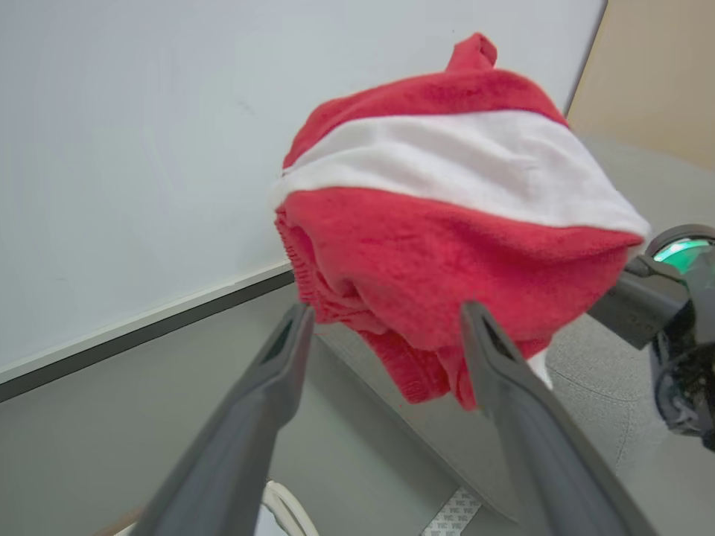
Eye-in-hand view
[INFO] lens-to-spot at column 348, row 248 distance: 12.1 cm
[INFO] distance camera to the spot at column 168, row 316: 76.4 cm
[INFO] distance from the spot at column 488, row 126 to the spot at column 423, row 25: 88.5 cm
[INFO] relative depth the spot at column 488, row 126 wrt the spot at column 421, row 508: -41.7 cm
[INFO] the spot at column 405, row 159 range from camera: 12.5 cm
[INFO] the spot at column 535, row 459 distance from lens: 6.0 cm
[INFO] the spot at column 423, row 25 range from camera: 84.3 cm
